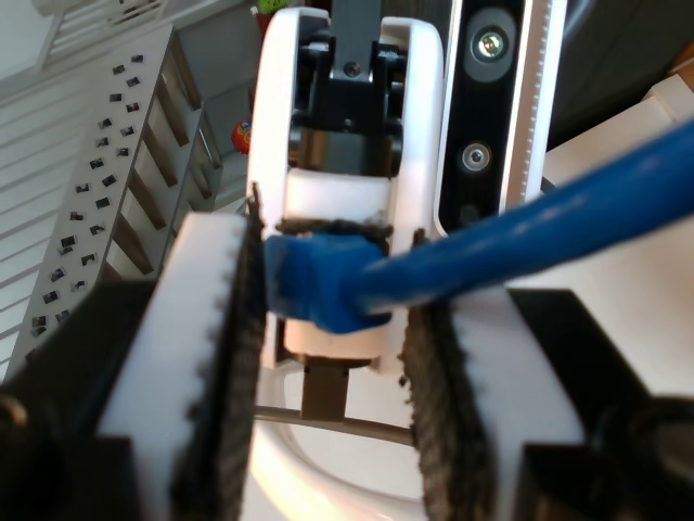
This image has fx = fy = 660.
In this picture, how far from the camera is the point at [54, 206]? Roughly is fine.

Estimated at 333 centimeters.

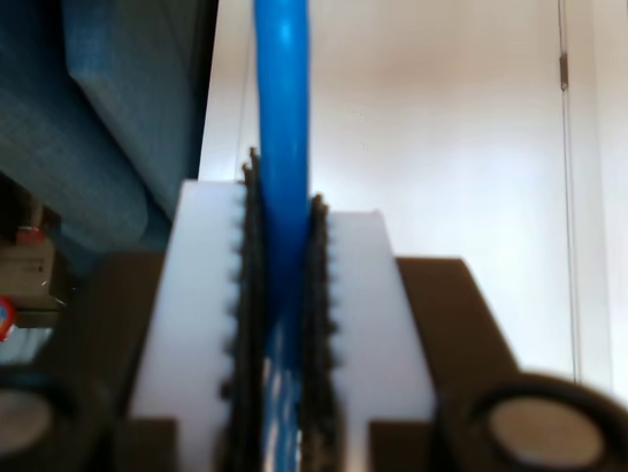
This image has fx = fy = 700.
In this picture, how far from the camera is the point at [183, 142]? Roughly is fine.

Estimated at 171 centimeters.

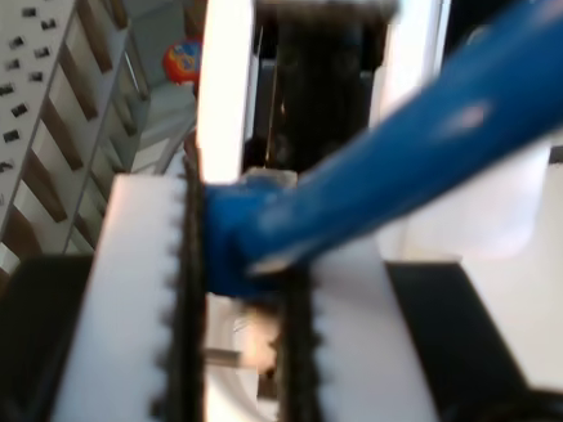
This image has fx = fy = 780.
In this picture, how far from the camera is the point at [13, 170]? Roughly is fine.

Estimated at 343 centimeters.

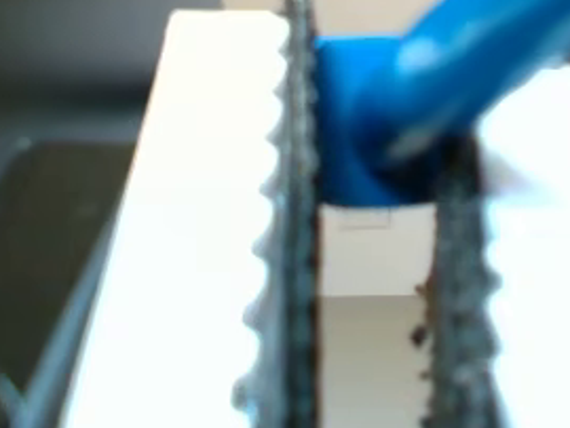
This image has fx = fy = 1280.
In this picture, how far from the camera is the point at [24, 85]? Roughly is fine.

Estimated at 38 centimeters.

